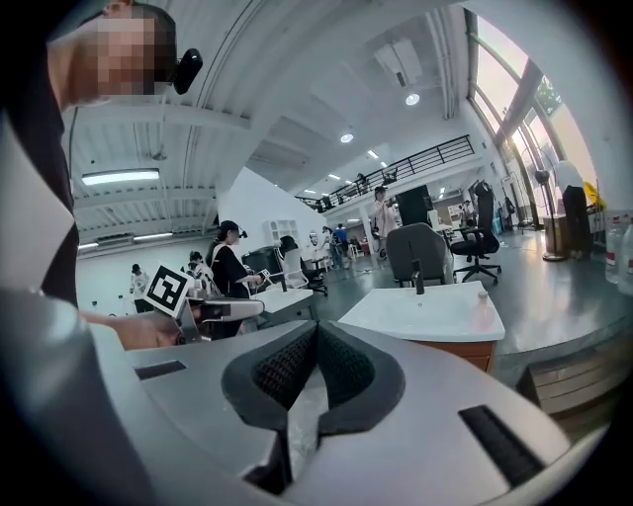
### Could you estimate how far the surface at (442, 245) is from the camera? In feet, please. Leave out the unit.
2.8

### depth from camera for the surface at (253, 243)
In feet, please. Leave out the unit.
11.3

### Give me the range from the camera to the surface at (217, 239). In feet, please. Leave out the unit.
3.8

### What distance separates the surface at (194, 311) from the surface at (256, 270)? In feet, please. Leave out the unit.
8.6

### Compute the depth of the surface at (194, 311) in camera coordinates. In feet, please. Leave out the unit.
0.6

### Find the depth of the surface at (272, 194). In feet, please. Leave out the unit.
14.2

